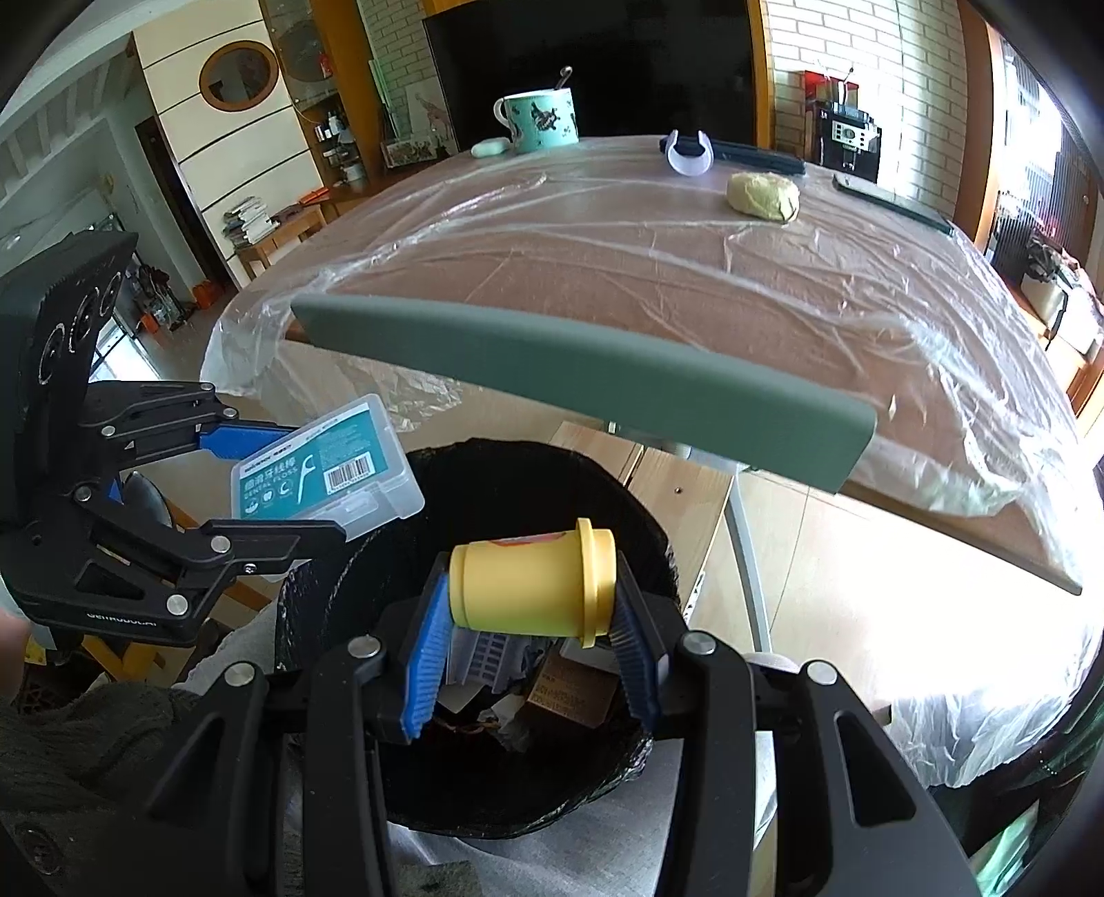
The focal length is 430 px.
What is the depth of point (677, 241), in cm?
21.4
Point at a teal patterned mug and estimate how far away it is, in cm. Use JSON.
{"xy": [538, 119], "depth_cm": 37.7}
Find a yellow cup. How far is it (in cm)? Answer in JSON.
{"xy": [550, 584], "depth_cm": 10.4}
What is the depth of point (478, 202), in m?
0.309
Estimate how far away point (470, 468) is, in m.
0.280
